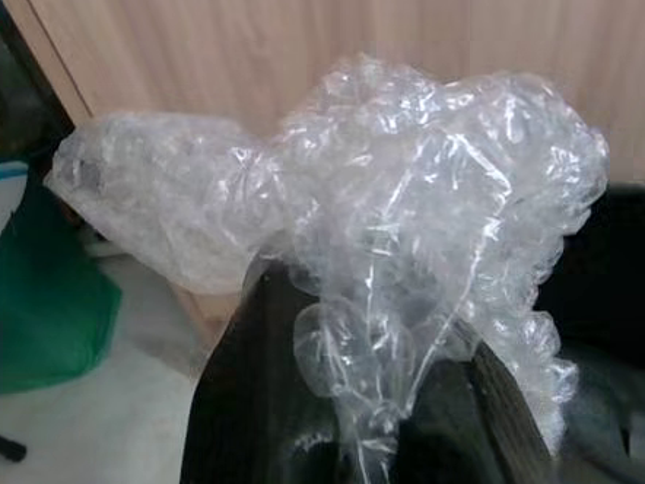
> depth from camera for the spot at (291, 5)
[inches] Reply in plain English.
Relative to the camera, the spot at (291, 5) sits at a depth of 18.2 inches.
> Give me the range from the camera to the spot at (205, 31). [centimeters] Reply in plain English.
The camera is separated from the spot at (205, 31) by 47.4 centimeters.
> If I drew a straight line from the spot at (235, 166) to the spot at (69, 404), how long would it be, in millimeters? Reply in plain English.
The estimated distance from the spot at (69, 404) to the spot at (235, 166) is 923 millimeters.
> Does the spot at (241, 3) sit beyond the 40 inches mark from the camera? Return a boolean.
false
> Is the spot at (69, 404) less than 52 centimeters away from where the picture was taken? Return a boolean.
false
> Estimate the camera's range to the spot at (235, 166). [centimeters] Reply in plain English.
From the viewpoint of this photo, the spot at (235, 166) is 10.4 centimeters away.
